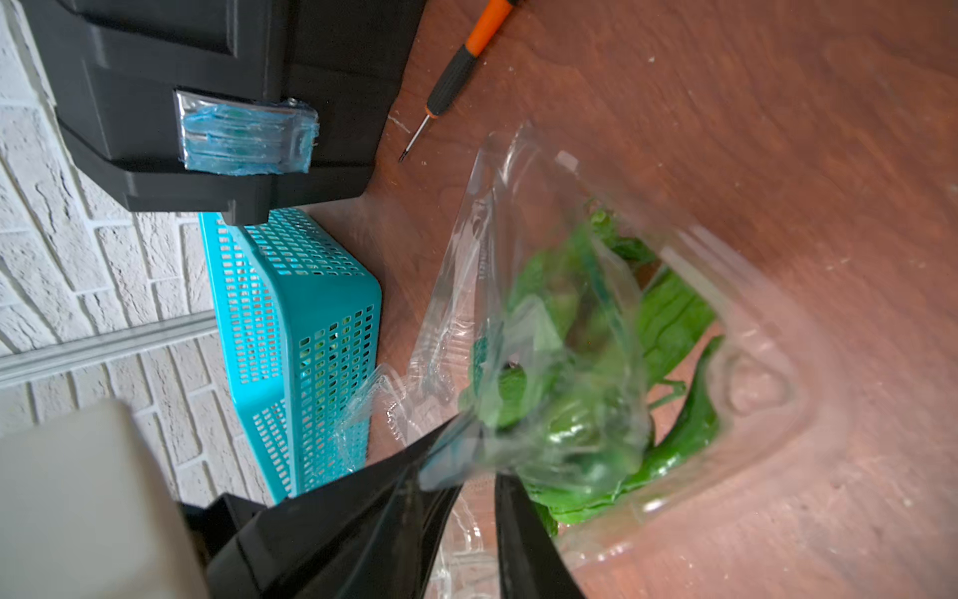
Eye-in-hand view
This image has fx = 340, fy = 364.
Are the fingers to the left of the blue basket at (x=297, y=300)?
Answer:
Nope.
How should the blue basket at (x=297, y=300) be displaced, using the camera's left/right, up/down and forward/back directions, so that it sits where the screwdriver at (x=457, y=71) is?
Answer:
Right 122 millimeters, then up 125 millimeters, then back 57 millimeters.
